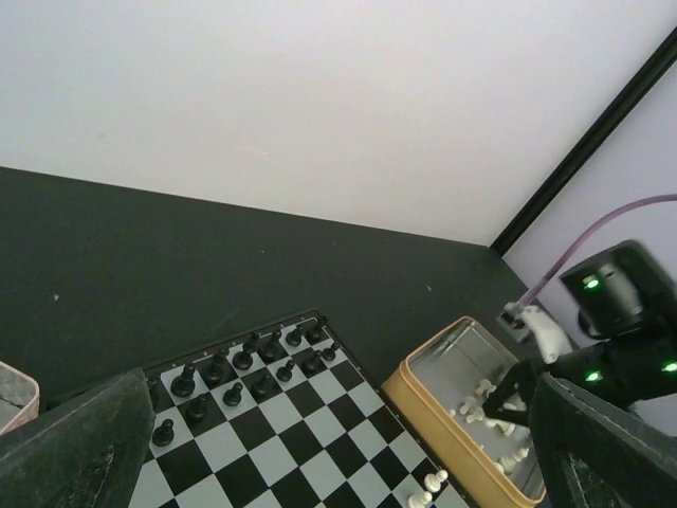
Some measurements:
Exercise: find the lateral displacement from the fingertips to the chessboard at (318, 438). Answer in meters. 0.023 meters to the left.
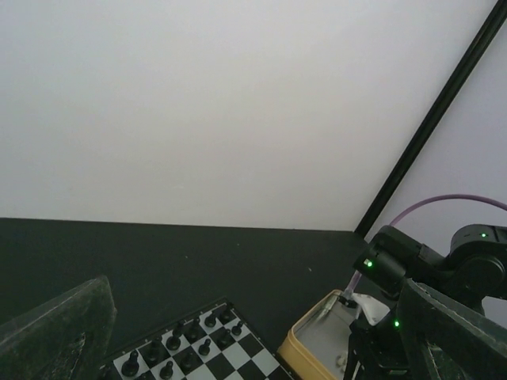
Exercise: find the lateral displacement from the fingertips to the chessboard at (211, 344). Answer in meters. 0.065 meters to the left.
